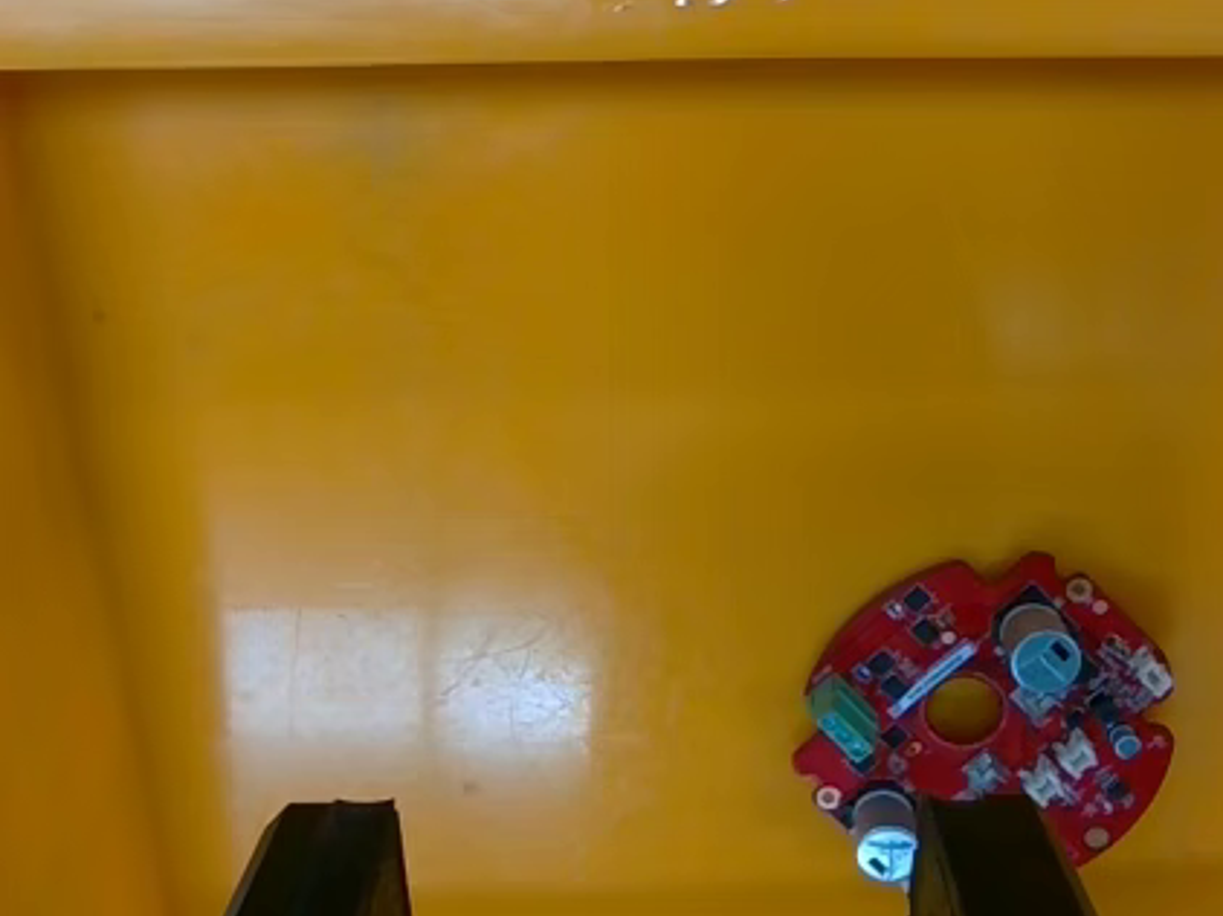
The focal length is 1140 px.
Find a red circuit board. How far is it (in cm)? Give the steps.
Location: (986, 749)
Endpoints: (806, 735), (1167, 699)
Apparent span = √((1167 − 806)² + (735 − 699)²) = 363 px
Real span ≈ 8.9 cm
Depth = focal length × real span ÷ apparent span = 1140 × 8.9 ÷ 363 = 28.0 cm
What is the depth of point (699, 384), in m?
0.263
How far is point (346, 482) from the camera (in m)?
0.268
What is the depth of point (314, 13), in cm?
17.4
